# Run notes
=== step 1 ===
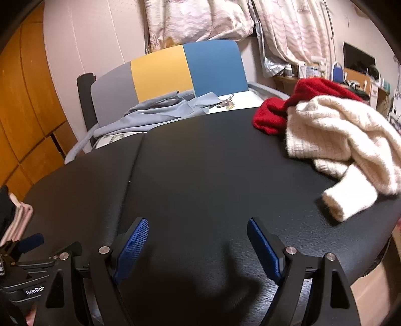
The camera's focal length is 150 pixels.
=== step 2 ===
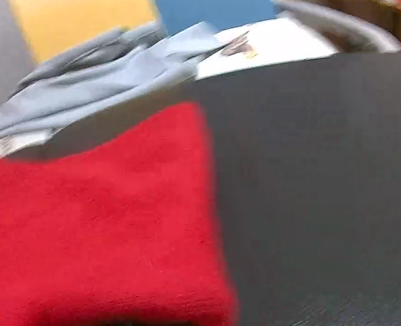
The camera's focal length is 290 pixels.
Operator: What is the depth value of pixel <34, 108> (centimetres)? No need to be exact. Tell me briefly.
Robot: I'd estimate 62 cm.
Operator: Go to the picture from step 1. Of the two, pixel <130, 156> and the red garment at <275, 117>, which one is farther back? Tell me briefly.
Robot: Pixel <130, 156> lies farther out.
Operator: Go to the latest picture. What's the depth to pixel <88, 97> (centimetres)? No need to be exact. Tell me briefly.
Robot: Pixel <88, 97> sits about 62 cm away.
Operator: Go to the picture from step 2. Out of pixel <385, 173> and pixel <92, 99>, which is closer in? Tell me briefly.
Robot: The closer one is pixel <385, 173>.
